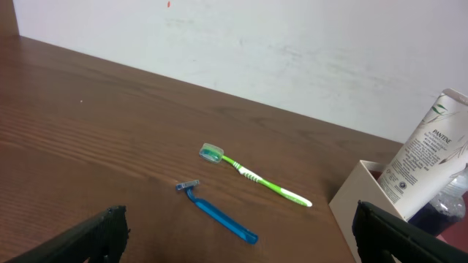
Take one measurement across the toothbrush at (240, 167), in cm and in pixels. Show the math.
Real size ≈ 18.5 cm
Opposite edges: (202, 148), (312, 203)
Apparent size = √((312 − 202)² + (203 − 148)²) = 123 px
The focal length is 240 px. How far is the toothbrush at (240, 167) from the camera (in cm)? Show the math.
Distance = focal length × real size ÷ apparent size = 240 × 18.5 ÷ 123 = 36.1 cm
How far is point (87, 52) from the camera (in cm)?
58.2
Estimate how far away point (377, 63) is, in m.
0.546
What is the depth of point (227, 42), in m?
0.548
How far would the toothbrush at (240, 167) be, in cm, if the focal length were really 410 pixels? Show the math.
Distance = focal length × real size ÷ apparent size = 410 × 18.5 ÷ 123 = 61.7 cm
